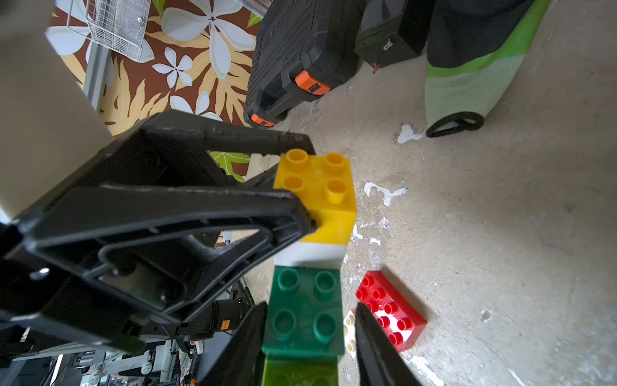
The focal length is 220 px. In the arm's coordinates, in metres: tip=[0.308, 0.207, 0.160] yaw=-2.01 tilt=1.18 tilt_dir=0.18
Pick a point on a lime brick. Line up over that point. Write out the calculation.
Lime brick: at (300, 371)
Spot straight below the gripper: (307, 316)
Error right in the picture ~ 0.007 m, ignoring height (the point only appears left of the landing spot because of the viewpoint)
Error up in the picture ~ -0.017 m
Picture right, in the arm's axes = (cos(yaw), sin(yaw)) = (cos(-2.01), sin(-2.01)) = (-0.425, -0.905)
Picture up, in the arm's axes = (-sin(yaw), cos(yaw)) = (0.905, -0.425)
Move = error right * picture right + error up * picture up = 0.007 * (-0.425, -0.905) + (-0.017) * (0.905, -0.425) = (-0.018, 0.001) m
Goal = tip + move = (0.308, 0.207) + (-0.018, 0.001) = (0.290, 0.208) m
Length of the move = sqrt((-0.018)**2 + 0.001**2) = 0.018 m
Lined up before the move (within 0.02 m)? 0.018 < 0.02, so yes
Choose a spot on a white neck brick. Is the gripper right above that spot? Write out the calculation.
White neck brick: at (310, 256)
Spot straight below the gripper: (307, 316)
Error right in the picture ~ 0.009 m
Error up in the picture ~ 0.022 m
Picture right, in the arm's axes = (cos(yaw), sin(yaw)) = (cos(-2.01), sin(-2.01)) = (-0.425, -0.905)
Picture up, in the arm's axes = (-sin(yaw), cos(yaw)) = (0.905, -0.425)
Move = error right * picture right + error up * picture up = 0.009 * (-0.425, -0.905) + 0.022 * (0.905, -0.425) = (0.016, -0.017) m
Goal = tip + move = (0.308, 0.207) + (0.016, -0.017) = (0.324, 0.190) m
Length of the move = sqrt(0.016**2 + (-0.017)**2) = 0.023 m
Lined up (within 0.02 m)? 0.023 >= 0.02, so no
